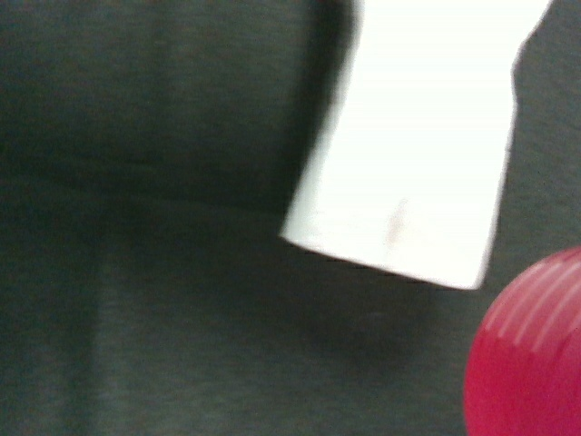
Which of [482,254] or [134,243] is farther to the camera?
[134,243]

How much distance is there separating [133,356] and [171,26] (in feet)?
0.36

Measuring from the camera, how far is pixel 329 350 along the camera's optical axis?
7.21 inches

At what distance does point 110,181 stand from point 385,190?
9.0 cm

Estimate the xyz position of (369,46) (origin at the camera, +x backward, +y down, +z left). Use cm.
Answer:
(-16.4, -5.1, -2.3)

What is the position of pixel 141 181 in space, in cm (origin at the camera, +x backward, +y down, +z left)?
(-18.3, -1.2, 5.0)

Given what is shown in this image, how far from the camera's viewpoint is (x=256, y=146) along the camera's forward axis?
182 mm

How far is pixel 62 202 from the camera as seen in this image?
7.23 inches

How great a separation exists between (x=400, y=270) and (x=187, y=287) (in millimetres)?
70

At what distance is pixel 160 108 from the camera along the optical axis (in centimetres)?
18.3

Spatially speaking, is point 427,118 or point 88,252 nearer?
point 427,118

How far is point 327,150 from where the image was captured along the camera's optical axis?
163 mm

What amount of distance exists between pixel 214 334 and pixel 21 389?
0.07 metres

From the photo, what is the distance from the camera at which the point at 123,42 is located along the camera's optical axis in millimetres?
183

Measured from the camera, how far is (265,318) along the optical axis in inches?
7.22

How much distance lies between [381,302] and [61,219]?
0.359 feet

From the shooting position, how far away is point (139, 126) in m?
0.18

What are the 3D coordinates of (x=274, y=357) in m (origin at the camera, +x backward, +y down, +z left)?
(-0.183, 0.046, 0.006)

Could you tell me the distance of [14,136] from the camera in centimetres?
18.4

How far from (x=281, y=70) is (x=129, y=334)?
0.331 ft
